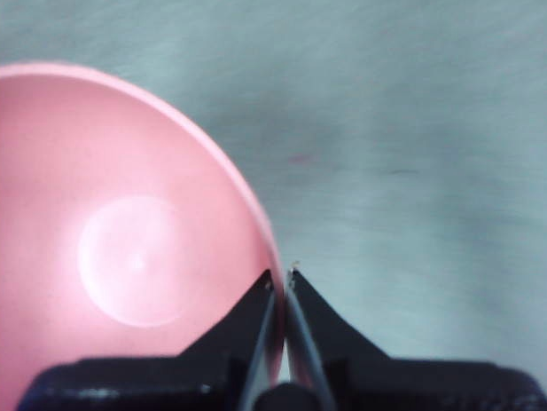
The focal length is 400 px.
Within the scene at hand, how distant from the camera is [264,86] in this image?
0.35 m

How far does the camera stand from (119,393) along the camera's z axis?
53 mm

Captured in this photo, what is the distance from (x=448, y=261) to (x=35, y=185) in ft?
1.02

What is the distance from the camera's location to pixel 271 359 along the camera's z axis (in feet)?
0.37

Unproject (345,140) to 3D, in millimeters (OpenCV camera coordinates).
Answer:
(64, -58, 353)

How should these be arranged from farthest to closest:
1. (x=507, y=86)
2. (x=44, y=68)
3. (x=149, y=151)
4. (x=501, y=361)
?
(x=507, y=86)
(x=501, y=361)
(x=149, y=151)
(x=44, y=68)

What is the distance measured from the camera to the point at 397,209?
0.35 m

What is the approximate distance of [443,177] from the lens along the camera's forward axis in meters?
0.35

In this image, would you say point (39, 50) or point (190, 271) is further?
point (39, 50)

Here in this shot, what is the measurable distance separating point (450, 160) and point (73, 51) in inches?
13.49

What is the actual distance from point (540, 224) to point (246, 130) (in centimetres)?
27.5

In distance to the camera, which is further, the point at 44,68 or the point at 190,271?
the point at 190,271

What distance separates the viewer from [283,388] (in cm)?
7.1

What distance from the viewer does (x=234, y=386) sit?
0.07 m

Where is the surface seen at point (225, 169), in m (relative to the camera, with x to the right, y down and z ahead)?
(-0.020, -0.015, 0.168)

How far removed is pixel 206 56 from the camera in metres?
0.35

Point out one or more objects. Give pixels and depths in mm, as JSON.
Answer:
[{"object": "glossy pinkish-red bowl", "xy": [124, 248], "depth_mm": 189}]
